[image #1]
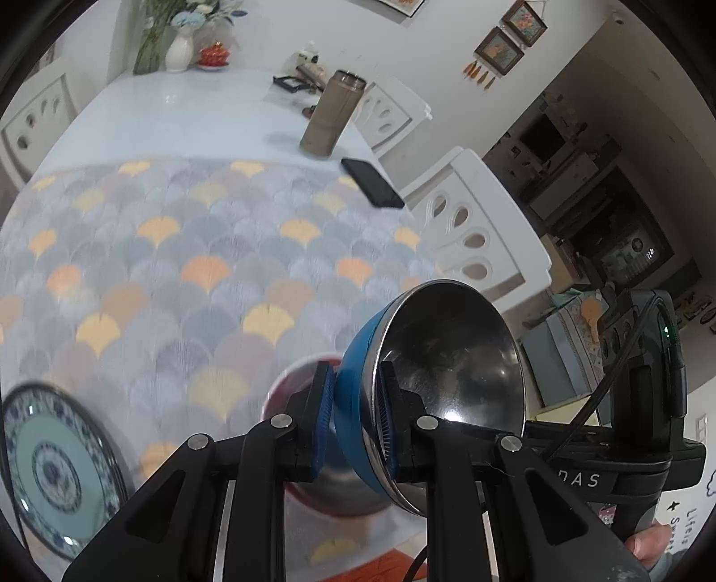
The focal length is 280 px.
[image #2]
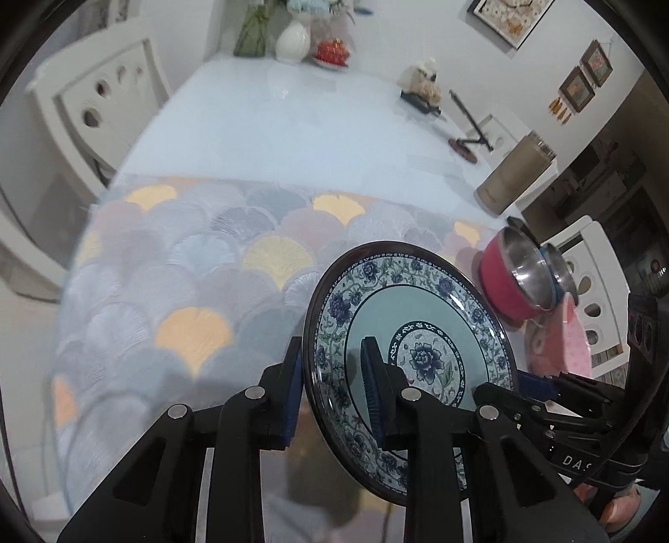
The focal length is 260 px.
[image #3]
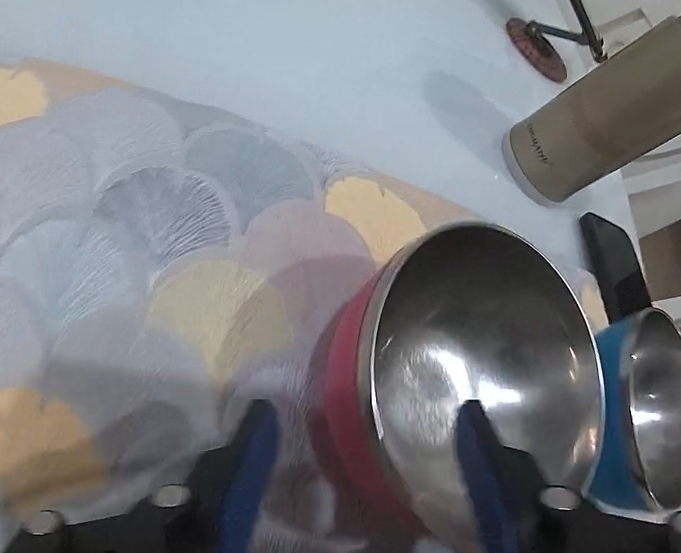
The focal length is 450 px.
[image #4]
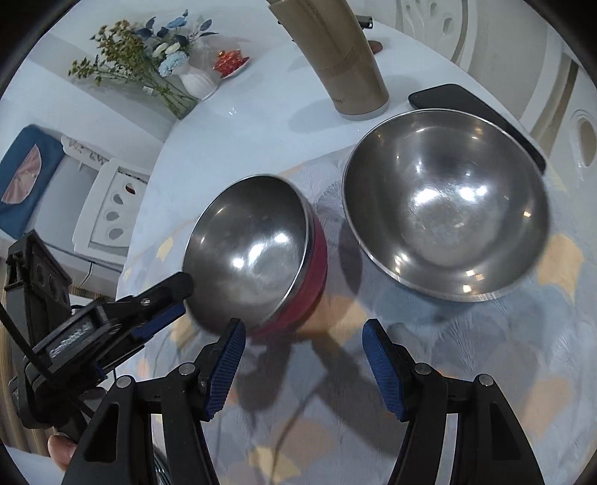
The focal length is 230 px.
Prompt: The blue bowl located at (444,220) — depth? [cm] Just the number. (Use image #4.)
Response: 12.0

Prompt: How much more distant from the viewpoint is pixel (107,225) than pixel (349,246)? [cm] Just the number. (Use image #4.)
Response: 33.5

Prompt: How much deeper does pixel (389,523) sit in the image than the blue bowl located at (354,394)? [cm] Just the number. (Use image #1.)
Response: 12.3

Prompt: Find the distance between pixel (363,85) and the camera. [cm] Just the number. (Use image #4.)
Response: 17.9

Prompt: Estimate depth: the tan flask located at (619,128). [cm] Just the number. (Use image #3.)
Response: 23.9

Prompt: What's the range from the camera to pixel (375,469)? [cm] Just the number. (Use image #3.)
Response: 11.8

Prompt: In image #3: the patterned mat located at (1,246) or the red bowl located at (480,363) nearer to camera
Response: patterned mat

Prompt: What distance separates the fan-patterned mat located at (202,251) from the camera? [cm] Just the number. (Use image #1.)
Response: 28.4

